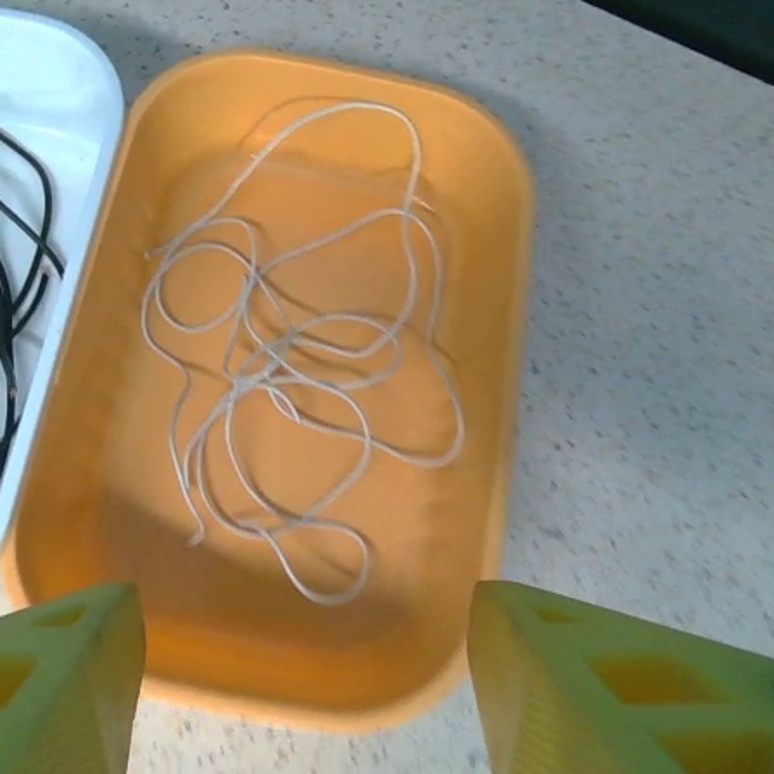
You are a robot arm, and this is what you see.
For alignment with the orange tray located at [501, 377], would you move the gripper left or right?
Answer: right
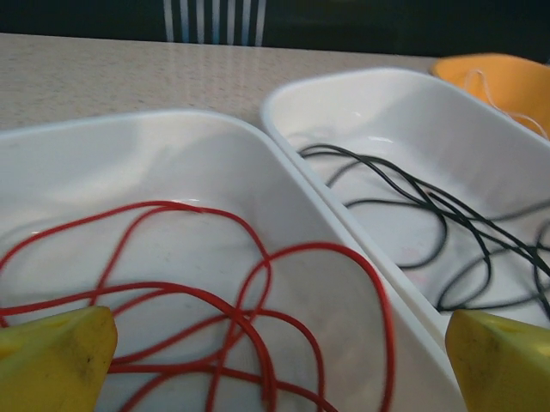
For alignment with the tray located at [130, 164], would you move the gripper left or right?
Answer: left
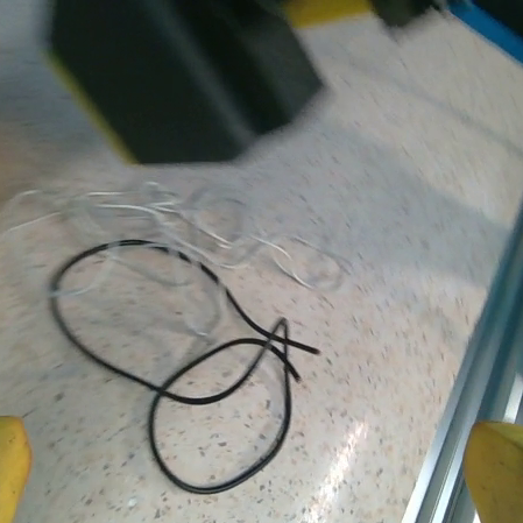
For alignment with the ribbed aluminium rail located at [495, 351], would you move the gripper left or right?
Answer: right
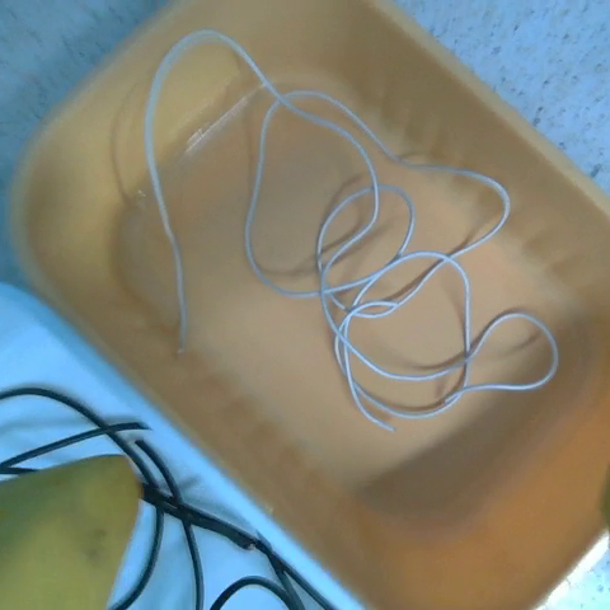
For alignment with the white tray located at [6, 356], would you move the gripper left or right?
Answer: left
